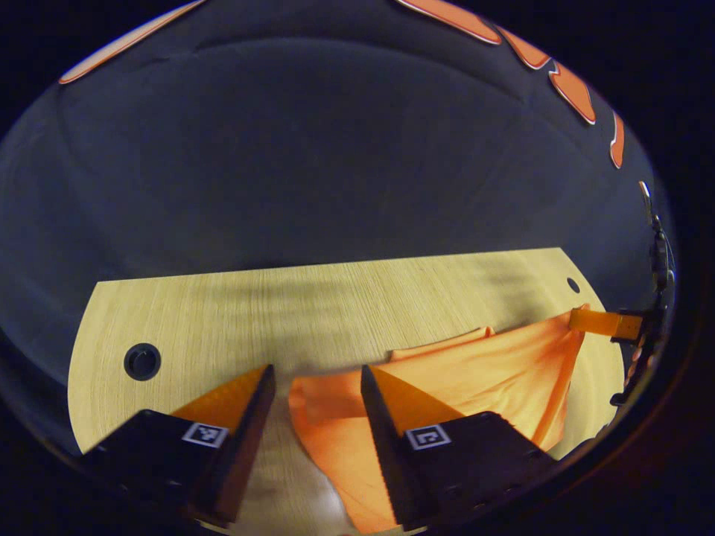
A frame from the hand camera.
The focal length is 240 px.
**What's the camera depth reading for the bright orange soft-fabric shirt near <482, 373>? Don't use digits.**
twenty-four centimetres

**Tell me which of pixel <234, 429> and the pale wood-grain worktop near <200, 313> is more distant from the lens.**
the pale wood-grain worktop near <200, 313>

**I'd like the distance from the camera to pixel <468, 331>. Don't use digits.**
thirty centimetres

